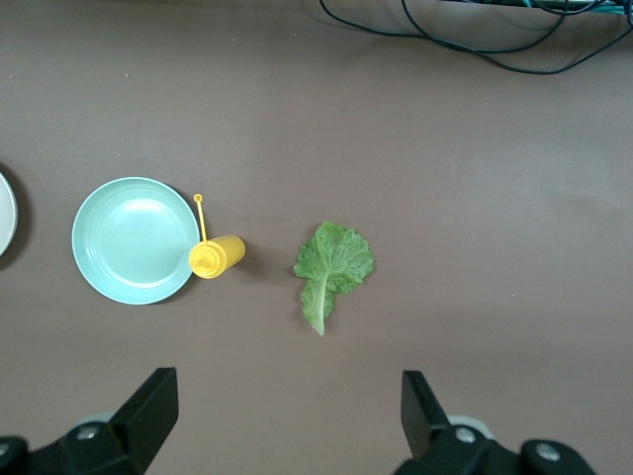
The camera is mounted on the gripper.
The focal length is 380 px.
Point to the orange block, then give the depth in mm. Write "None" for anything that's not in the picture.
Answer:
None
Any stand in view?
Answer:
No
